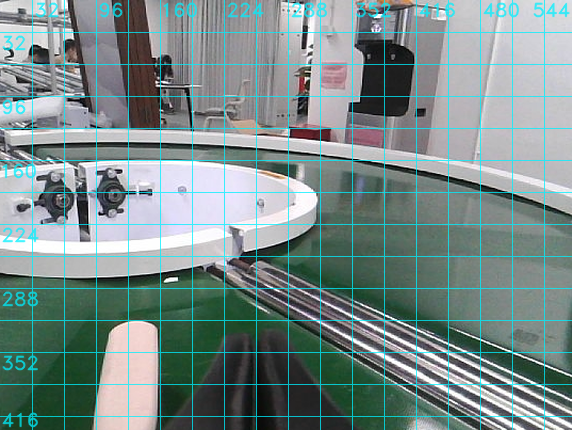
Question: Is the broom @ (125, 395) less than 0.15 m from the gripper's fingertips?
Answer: no

